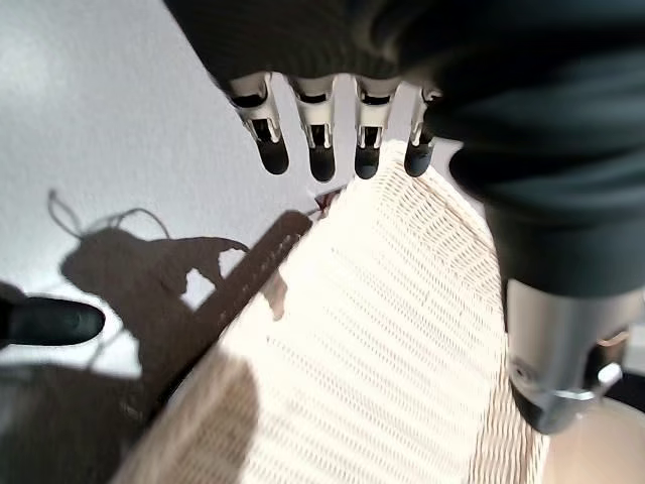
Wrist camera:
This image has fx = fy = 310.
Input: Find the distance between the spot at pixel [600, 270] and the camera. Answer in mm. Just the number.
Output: 61
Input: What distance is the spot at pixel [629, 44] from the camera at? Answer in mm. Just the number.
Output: 42
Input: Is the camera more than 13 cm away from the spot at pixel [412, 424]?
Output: Yes
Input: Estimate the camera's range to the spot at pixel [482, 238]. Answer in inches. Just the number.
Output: 14.0
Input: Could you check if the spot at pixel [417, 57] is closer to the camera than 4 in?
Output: Yes
